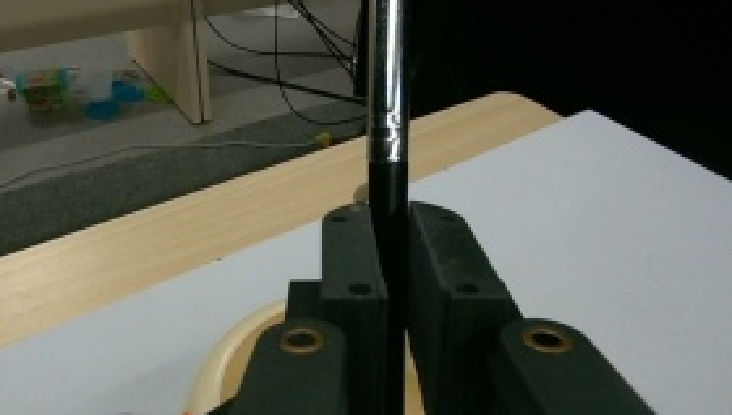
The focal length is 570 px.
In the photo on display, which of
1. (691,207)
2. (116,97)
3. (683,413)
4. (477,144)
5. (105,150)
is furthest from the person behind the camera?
(116,97)

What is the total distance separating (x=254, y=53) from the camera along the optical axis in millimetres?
2118

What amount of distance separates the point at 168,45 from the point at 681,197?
5.093 feet

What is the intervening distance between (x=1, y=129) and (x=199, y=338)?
164.9 cm

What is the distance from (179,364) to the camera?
29.7cm

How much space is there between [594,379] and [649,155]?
1.635 ft

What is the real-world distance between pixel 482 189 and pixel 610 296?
125mm

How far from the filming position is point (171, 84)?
5.810ft

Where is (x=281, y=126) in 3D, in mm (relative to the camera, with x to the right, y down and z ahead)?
(-263, -250, 1742)

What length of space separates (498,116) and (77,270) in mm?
414

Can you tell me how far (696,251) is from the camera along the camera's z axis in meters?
0.41

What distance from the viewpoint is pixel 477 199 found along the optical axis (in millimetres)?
438

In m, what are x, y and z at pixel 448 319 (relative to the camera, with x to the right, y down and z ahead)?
(0.011, 0.016, 0.079)

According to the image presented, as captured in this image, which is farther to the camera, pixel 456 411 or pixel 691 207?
pixel 691 207

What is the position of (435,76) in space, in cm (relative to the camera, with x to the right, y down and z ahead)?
(17.4, -33.3, 145.6)

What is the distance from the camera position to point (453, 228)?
0.10 metres

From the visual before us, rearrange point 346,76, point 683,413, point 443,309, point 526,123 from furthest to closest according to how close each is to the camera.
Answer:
point 346,76 > point 526,123 > point 683,413 > point 443,309

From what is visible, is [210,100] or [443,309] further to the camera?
[210,100]

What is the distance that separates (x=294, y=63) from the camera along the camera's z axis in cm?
206.7

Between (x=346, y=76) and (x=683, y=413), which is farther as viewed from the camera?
(x=346, y=76)

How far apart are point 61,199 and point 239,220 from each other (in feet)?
3.90

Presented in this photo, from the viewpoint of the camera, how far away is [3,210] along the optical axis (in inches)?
52.88

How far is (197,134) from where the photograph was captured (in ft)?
5.53
